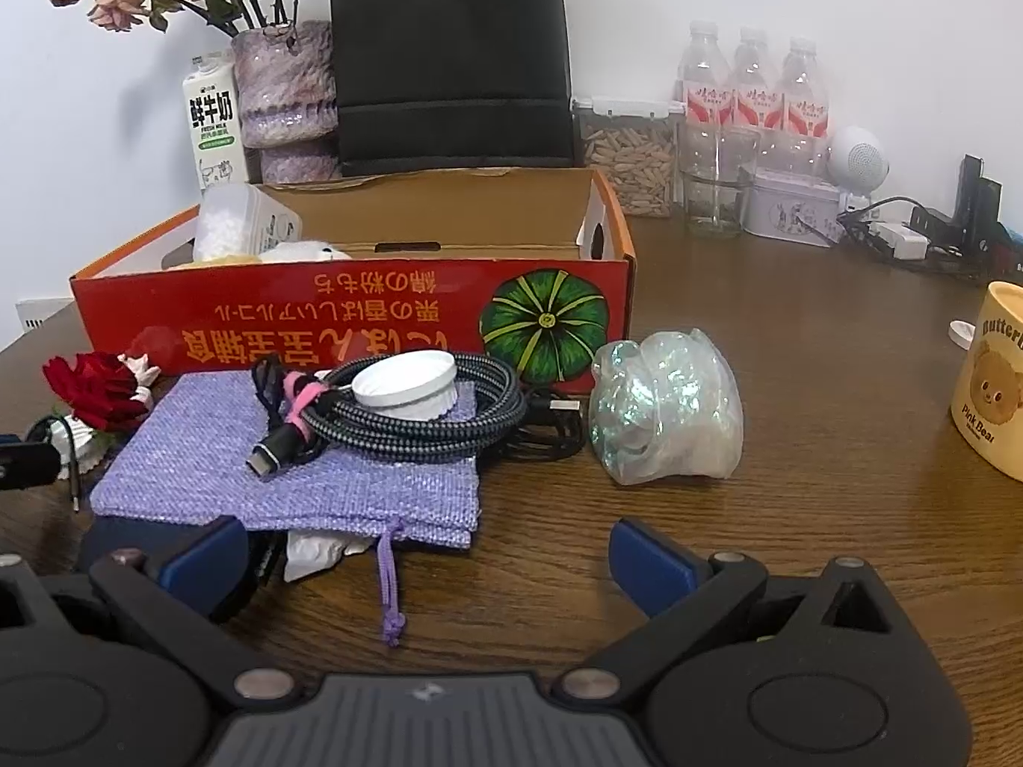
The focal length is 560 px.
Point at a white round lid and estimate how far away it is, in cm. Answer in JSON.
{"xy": [406, 378], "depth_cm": 21.3}
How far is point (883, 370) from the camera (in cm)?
26.3
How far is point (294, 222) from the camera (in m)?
0.413
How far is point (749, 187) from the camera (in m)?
0.463
